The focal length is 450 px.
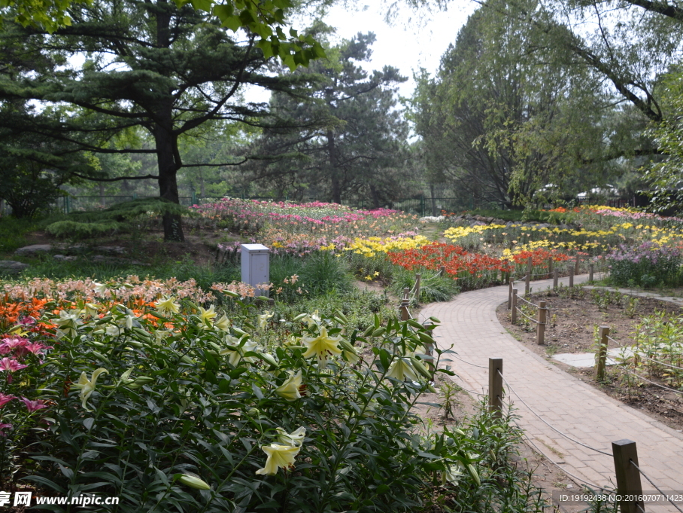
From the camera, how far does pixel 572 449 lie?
11.6 feet

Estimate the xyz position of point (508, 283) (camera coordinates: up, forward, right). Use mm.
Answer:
(-695, 11527, 4266)

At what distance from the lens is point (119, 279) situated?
19.8 ft

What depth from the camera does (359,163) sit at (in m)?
29.2

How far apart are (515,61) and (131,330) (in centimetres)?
1084

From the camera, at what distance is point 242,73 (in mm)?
9956

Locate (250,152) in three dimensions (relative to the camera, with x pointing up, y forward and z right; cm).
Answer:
(611, 2664, -534)

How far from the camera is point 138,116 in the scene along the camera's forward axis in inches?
416

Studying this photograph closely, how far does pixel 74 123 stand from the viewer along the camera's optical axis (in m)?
10.3

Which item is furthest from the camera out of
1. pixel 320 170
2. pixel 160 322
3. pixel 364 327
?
pixel 320 170

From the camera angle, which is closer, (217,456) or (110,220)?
(217,456)

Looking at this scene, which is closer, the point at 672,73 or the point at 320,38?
the point at 672,73

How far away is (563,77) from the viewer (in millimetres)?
10341

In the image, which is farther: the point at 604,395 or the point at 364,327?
the point at 364,327

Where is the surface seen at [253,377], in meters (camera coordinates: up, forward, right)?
(-0.52, 1.93, -0.38)

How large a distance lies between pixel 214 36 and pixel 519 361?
27.1 ft

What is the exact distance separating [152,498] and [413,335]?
1.18m

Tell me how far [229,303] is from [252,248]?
902mm

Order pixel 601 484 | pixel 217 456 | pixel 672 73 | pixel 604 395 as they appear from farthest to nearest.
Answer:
pixel 672 73, pixel 604 395, pixel 601 484, pixel 217 456

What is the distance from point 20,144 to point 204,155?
45196 millimetres

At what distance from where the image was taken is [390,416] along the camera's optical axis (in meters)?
2.28

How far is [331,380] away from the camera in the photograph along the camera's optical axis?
8.23 feet

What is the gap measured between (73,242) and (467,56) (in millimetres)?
15247
